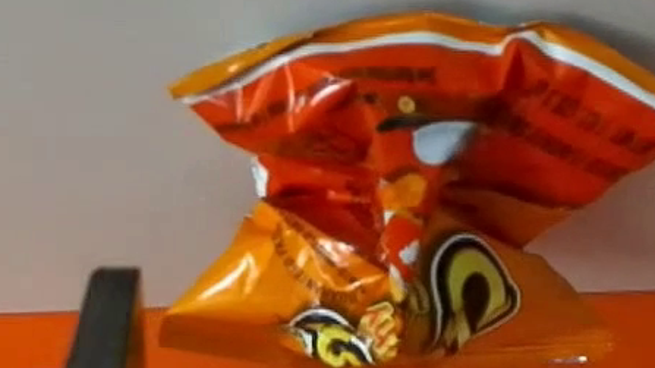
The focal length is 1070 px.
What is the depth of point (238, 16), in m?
0.243
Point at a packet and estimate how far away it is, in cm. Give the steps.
Location: (437, 131)
Edges: (434, 359), (448, 16)
Apparent size = sqrt((448 - 434)^2 + (359 - 16)^2) = 343 px
True size ≈ 7.2 cm
Distance from the camera = focal length * true size / apparent size = 1070 * 7.2 / 343 = 22.5 cm
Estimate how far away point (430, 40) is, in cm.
21.7
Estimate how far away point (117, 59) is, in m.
0.266
